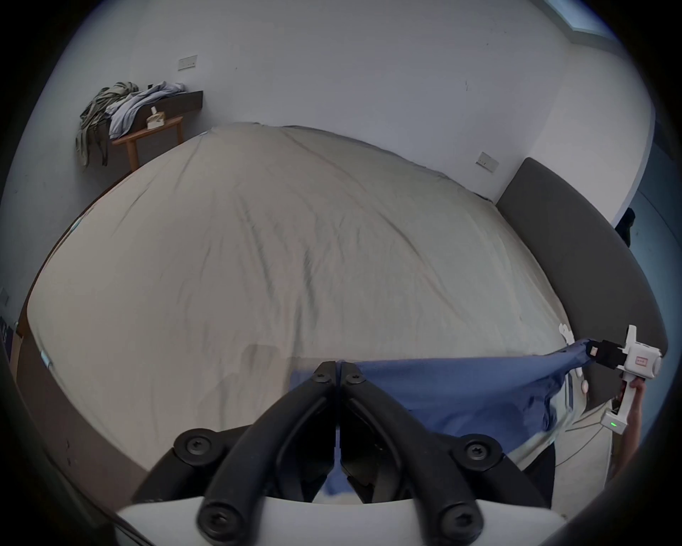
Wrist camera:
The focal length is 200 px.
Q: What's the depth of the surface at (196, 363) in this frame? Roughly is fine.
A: Looks like 21 cm.
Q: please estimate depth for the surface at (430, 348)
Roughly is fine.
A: The depth is 32 cm.
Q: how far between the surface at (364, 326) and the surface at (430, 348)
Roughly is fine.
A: It comes to 13 cm.
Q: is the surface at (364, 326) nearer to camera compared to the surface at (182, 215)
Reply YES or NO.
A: YES
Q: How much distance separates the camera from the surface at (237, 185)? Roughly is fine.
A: It's roughly 48 cm from the lens.
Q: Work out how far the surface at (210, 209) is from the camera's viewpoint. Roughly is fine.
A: 40 cm or so.
